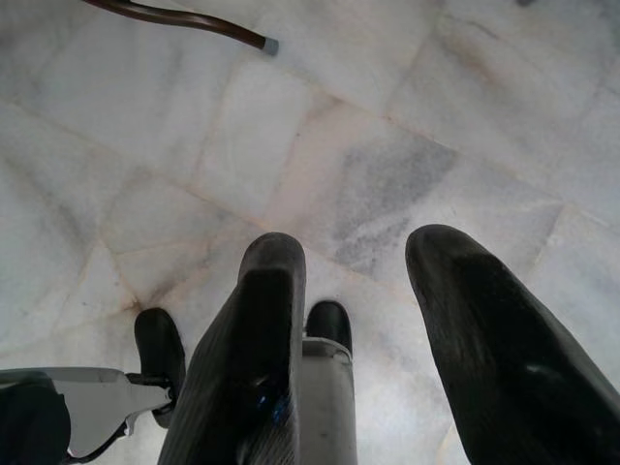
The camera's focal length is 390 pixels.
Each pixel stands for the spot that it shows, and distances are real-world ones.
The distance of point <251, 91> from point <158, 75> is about 172 mm.
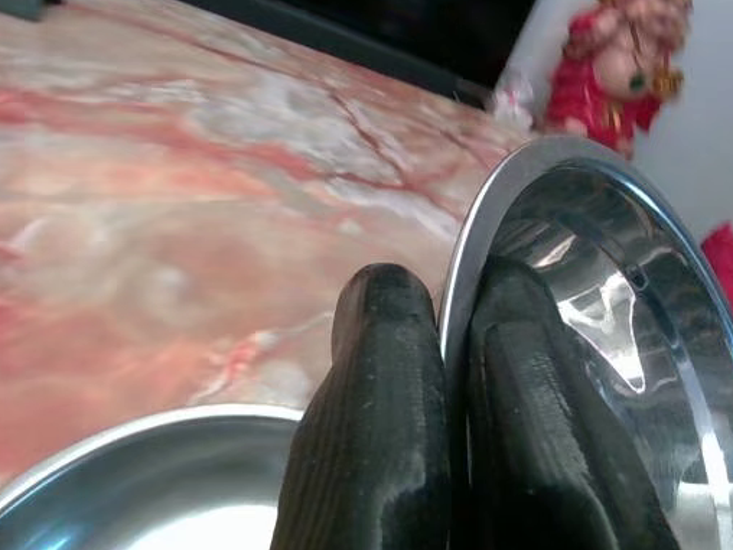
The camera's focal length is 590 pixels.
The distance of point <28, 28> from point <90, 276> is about 330 mm.
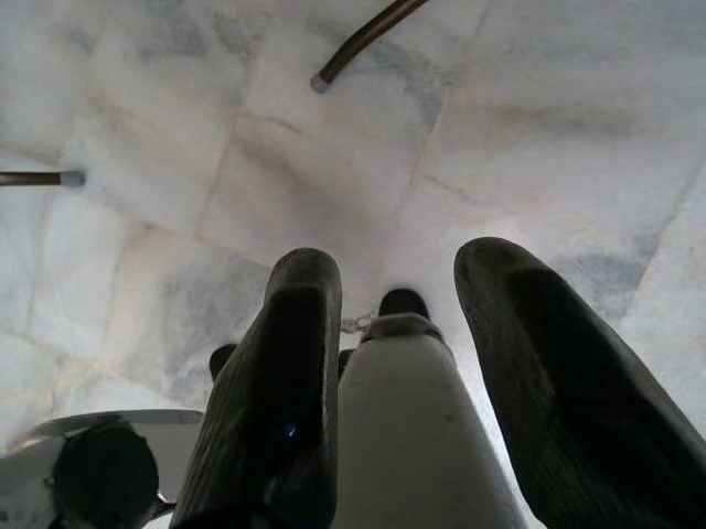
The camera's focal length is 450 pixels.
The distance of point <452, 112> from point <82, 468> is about 556 mm.
